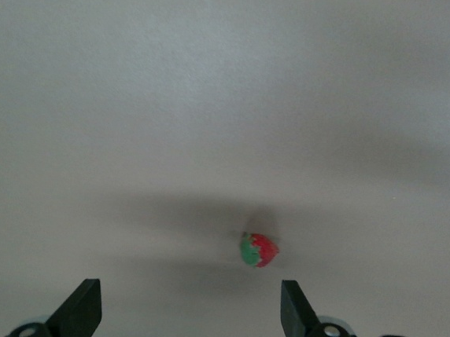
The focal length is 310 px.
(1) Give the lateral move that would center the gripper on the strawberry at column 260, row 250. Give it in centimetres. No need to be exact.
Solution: right 5 centimetres
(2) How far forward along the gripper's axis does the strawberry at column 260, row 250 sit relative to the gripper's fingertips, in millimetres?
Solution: 102 millimetres
